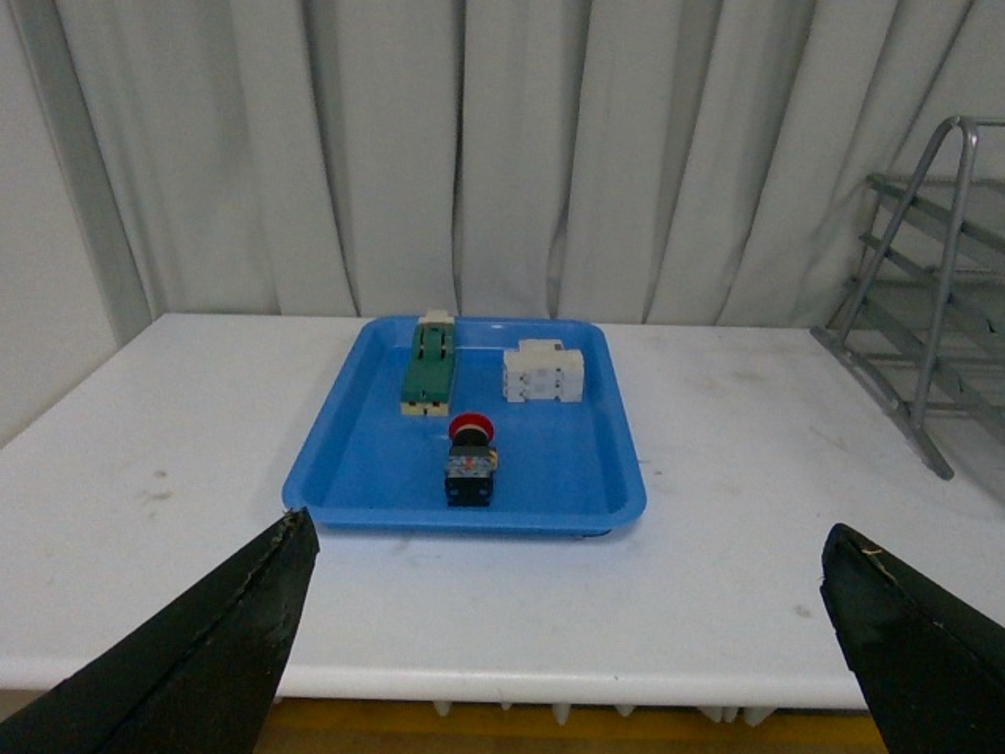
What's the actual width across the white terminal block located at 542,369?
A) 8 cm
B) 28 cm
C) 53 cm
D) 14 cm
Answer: A) 8 cm
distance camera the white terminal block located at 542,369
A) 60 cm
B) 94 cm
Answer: A) 60 cm
